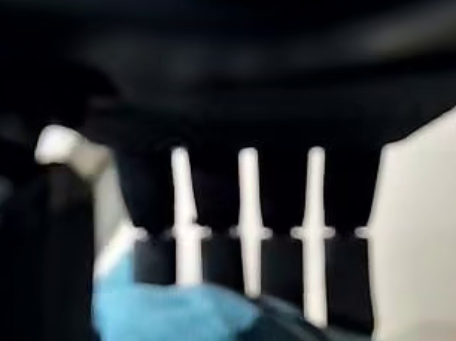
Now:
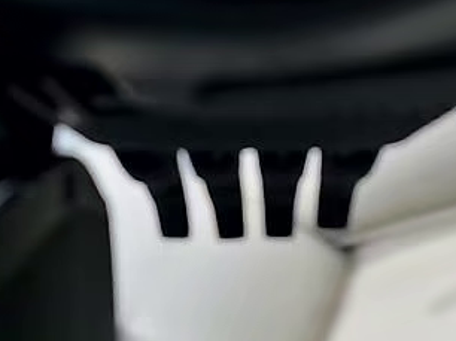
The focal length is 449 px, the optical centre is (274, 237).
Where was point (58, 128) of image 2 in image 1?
on the gripper
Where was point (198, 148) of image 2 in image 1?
on the gripper
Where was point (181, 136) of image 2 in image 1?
on the gripper
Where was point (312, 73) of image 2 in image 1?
on the gripper
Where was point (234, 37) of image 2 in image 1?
on the gripper
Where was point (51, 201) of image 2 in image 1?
on the gripper
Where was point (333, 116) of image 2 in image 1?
on the gripper
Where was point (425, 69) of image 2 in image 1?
on the gripper
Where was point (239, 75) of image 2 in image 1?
on the gripper
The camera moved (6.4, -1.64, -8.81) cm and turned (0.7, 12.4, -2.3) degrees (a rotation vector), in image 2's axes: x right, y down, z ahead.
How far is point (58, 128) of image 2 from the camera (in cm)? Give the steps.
In image 1: it moves with the camera, so can't triangulate
Depth by eye ~ 6.9 cm
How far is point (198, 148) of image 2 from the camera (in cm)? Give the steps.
In image 1: it moves with the camera, so can't triangulate
Depth by eye ~ 8.3 cm
